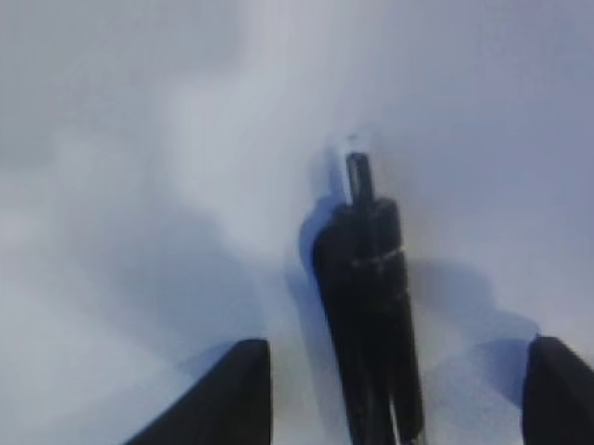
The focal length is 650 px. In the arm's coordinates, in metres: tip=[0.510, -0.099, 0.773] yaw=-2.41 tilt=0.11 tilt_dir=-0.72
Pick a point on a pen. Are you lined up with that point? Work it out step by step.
Pen: at (374, 341)
Spot straight below the gripper: (399, 384)
Gap right in the image ≈ -0.005 m
Gap up in the image ≈ 0.011 m
Image right, in the arm's axes = (cos(yaw), sin(yaw)) = (cos(-2.41), sin(-2.41)) = (-0.744, -0.668)
Image up, in the arm's axes = (-sin(yaw), cos(yaw)) = (0.668, -0.744)
Move = gap right × image right + gap up × image up = -0.005 × (-0.744, -0.668) + 0.011 × (0.668, -0.744) = (0.011, -0.005) m
Target = tip + move = (0.510, -0.099) + (0.011, -0.005) = (0.521, -0.104) m
Length of the move = √(0.011² + (-0.005)²) = 0.012 m
Lined up (within 0.02 m)? 0.012 < 0.02, so yes
